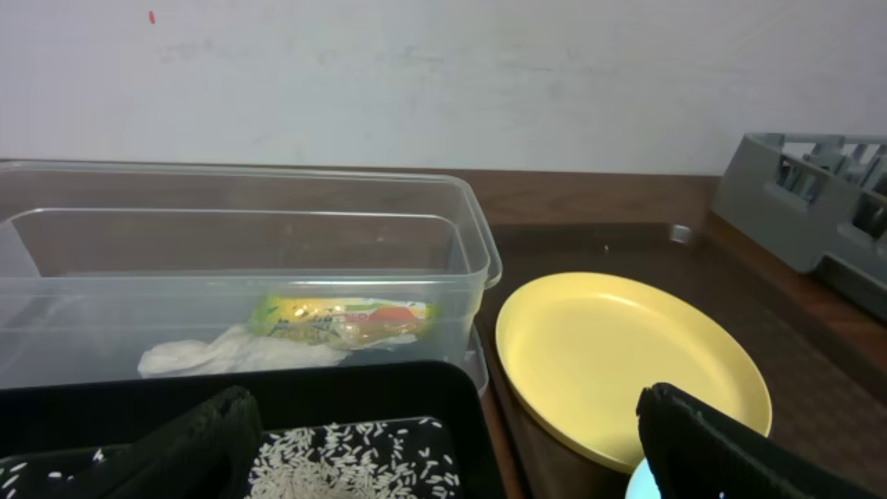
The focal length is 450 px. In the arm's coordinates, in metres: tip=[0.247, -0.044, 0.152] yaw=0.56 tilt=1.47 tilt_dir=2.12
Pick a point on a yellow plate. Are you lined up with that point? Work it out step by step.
Yellow plate: at (599, 337)
Where the gripper would land if lowered vertically: below the picture
Error right in the picture ~ 0.136 m
Error up in the picture ~ 0.199 m
Picture right, in the arm's axes = (cos(yaw), sin(yaw)) = (cos(0.56), sin(0.56)) = (0.847, 0.531)
Picture up, in the arm's axes = (-sin(yaw), cos(yaw)) = (-0.531, 0.847)
Move = error right * picture right + error up * picture up = 0.136 * (0.847, 0.531) + 0.199 * (-0.531, 0.847) = (0.010, 0.241) m
New position = tip + move = (0.247, -0.044) + (0.010, 0.241) = (0.257, 0.197) m
Distance to move = sqrt(0.010**2 + 0.241**2) = 0.241 m
Lined up (within 0.02 m)? 0.241 >= 0.02, so no
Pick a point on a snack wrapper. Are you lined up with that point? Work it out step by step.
Snack wrapper: at (343, 323)
Where the gripper would land if lowered vertically: below the picture
Error right in the picture ~ -0.055 m
Error up in the picture ~ 0.165 m
Picture right, in the arm's axes = (cos(yaw), sin(yaw)) = (cos(0.56), sin(0.56)) = (0.847, 0.531)
Picture up, in the arm's axes = (-sin(yaw), cos(yaw)) = (-0.531, 0.847)
Move = error right * picture right + error up * picture up = -0.055 * (0.847, 0.531) + 0.165 * (-0.531, 0.847) = (-0.134, 0.111) m
New position = tip + move = (0.247, -0.044) + (-0.134, 0.111) = (0.113, 0.067) m
Distance to move = sqrt((-0.134)**2 + 0.111**2) = 0.174 m
Lined up (within 0.02 m)? 0.174 >= 0.02, so no
